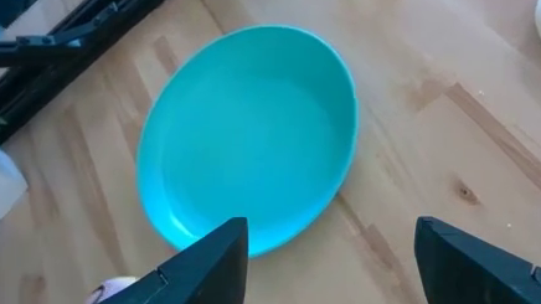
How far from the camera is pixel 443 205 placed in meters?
0.257

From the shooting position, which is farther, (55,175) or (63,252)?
(55,175)

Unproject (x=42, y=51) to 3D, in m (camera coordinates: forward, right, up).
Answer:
(0.449, -0.239, 0.106)

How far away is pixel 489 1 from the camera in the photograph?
293 mm

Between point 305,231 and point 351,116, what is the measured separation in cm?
9.0

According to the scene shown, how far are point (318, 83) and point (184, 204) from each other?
14.9cm

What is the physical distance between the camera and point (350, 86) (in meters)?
0.292

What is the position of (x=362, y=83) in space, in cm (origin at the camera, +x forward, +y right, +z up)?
(31.8, 7.3, 5.4)

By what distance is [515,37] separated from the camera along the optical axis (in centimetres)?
27.5

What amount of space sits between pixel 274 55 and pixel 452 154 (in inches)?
6.64

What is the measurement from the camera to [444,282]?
0.086 m

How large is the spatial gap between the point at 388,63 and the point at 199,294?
0.929ft

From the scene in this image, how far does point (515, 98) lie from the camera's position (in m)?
0.260

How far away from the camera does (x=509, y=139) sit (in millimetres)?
253

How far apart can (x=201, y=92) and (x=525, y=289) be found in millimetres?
338

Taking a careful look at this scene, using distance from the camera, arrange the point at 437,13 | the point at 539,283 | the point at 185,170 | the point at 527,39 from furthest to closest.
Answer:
the point at 185,170 > the point at 437,13 > the point at 527,39 > the point at 539,283

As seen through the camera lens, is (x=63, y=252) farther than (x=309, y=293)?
Yes

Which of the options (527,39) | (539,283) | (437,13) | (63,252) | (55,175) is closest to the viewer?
(539,283)

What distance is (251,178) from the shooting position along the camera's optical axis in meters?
0.329

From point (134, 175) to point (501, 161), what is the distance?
0.313 meters

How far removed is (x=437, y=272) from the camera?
0.089 m

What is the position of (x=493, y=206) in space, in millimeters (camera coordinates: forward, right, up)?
(243, 141, -34)

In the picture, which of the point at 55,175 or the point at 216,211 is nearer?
the point at 216,211
